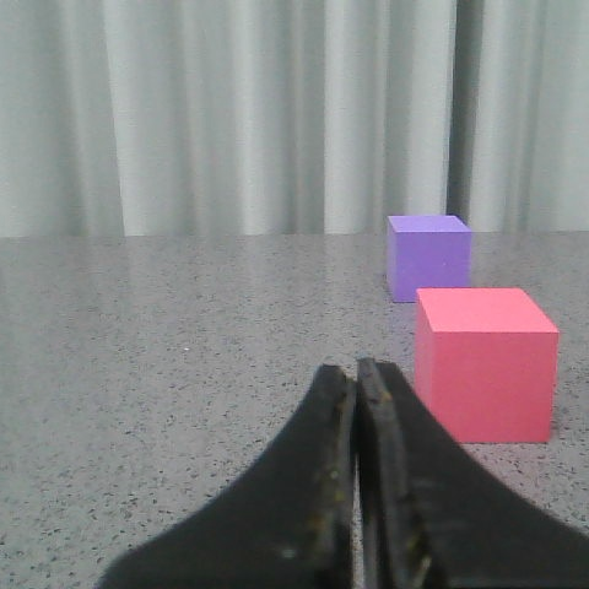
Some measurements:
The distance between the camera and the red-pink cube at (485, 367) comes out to 29.0 centimetres.
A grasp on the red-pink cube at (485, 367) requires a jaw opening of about 7.5 centimetres.
